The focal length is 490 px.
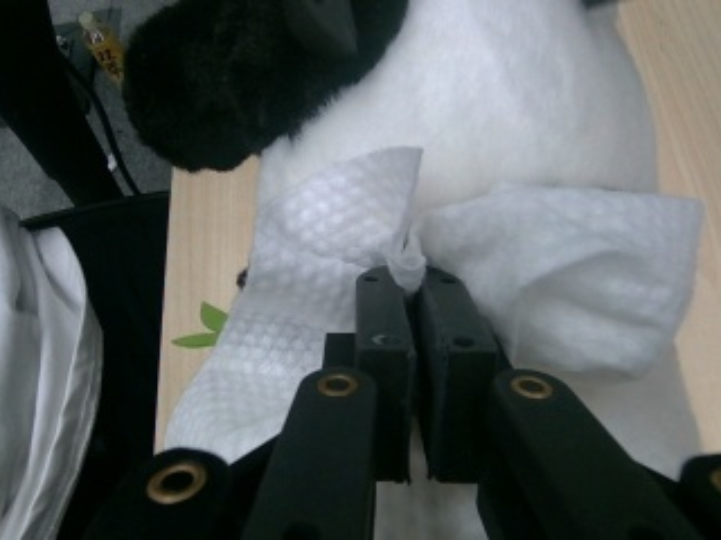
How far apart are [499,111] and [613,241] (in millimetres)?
43

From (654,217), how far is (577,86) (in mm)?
44

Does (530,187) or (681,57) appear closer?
(530,187)

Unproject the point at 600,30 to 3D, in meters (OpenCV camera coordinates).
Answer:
(0.059, -0.059, 0.120)

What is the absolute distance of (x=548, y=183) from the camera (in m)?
0.114

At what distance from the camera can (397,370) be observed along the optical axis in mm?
75

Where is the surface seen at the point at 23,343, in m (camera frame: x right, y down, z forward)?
(-0.197, 0.043, 0.283)

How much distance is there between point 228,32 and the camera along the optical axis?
0.103 metres

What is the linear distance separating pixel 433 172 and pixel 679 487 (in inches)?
2.63

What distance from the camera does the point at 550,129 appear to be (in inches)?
4.43

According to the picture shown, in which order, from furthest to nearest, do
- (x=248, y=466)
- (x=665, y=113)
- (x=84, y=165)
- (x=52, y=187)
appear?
(x=52, y=187), (x=84, y=165), (x=665, y=113), (x=248, y=466)

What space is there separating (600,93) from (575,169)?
19mm

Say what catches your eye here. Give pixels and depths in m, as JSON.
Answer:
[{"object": "white quilted wet wipe", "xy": [465, 264], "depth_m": 0.098}]

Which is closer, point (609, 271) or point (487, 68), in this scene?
point (609, 271)

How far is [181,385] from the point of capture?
0.735ft

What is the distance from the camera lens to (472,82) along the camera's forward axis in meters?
0.112

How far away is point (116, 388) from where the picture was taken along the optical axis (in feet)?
1.072

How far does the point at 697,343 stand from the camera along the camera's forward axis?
0.212 metres
